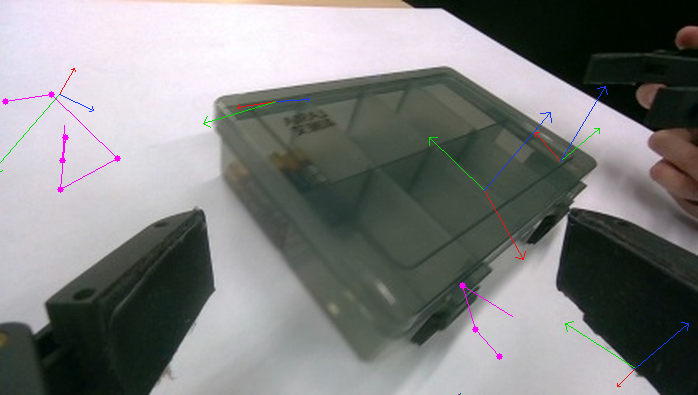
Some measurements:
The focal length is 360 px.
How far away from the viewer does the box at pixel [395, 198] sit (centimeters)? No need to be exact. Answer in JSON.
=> {"answer_cm": 16}
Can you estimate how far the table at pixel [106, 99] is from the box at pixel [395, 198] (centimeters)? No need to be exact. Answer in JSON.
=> {"answer_cm": 19}
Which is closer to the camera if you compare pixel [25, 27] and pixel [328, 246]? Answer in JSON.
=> {"answer": "pixel [328, 246]"}
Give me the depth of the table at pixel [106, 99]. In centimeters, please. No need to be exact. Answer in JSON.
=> {"answer_cm": 22}
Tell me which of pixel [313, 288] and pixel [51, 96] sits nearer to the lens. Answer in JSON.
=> {"answer": "pixel [313, 288]"}
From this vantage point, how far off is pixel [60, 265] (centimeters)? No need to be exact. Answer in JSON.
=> {"answer_cm": 14}
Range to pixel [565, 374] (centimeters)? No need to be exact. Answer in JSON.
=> {"answer_cm": 17}
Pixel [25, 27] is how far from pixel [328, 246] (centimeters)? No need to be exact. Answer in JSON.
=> {"answer_cm": 28}
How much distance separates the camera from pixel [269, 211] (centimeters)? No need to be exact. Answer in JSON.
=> {"answer_cm": 17}
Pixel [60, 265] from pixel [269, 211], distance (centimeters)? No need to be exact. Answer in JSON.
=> {"answer_cm": 8}
